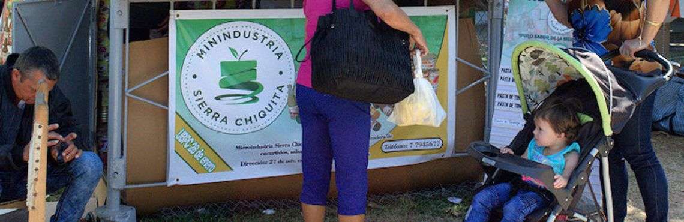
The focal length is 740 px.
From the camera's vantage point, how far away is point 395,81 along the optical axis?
10.5 ft

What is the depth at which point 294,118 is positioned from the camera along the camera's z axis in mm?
4492

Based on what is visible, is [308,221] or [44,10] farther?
[44,10]

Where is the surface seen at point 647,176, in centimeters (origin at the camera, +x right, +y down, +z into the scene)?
(160, 34, 388)

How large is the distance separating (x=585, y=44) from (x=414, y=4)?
4.37 feet

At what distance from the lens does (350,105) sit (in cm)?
332

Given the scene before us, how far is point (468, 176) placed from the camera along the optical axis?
5.30 metres

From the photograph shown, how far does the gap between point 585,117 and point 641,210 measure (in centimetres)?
174

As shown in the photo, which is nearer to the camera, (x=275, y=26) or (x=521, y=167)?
(x=521, y=167)

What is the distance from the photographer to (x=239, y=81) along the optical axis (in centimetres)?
434

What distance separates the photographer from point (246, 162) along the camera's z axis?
14.6 ft

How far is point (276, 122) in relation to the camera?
446 cm

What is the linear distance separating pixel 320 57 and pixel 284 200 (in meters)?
1.98

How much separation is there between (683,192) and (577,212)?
2414 mm

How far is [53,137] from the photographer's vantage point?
3580 millimetres

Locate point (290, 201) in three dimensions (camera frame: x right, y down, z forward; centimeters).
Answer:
(-34, 60, 491)

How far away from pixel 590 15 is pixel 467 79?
4.18ft

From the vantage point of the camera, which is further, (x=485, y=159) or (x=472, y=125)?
(x=472, y=125)

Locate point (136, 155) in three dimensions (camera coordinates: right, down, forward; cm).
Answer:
(-121, 26, 435)

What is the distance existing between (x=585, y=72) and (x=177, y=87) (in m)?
2.22

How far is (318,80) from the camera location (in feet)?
10.3
